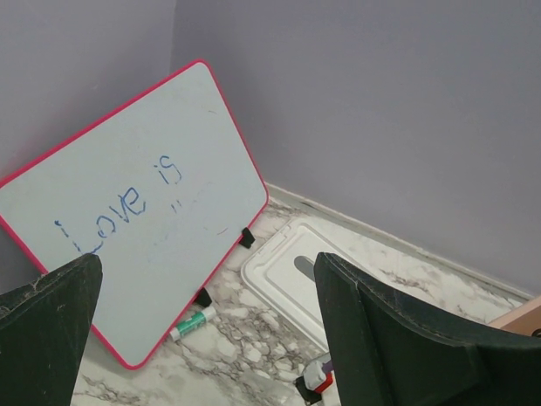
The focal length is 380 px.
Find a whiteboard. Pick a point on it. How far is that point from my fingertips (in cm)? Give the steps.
Where the fingertips would meet: pixel (210, 262), depth ≈ 14.9 cm
Whiteboard: pixel (144, 196), depth ≈ 53.5 cm
Forward = object depth - fingertip depth = 53.5 - 14.9 = 38.6 cm
Right of the fingertips ≈ -11.2 cm
Down from the fingertips ≈ -4.4 cm
Straight-line distance = √(forward² + right² + down²) = √(38.6² + (-11.2)² + (-4.4)²) = 40.4 cm
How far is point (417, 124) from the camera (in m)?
0.65
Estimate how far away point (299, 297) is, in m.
0.65
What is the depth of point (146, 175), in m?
0.54
